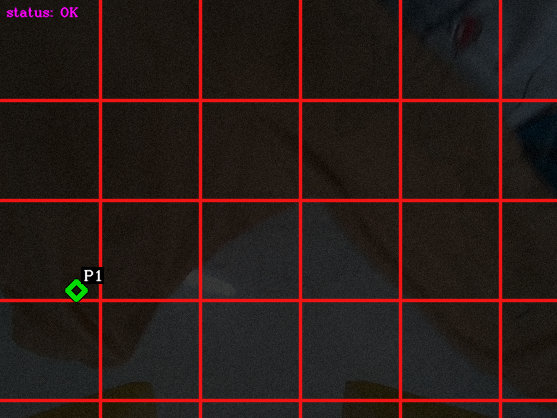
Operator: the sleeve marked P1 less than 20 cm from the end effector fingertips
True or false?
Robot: true
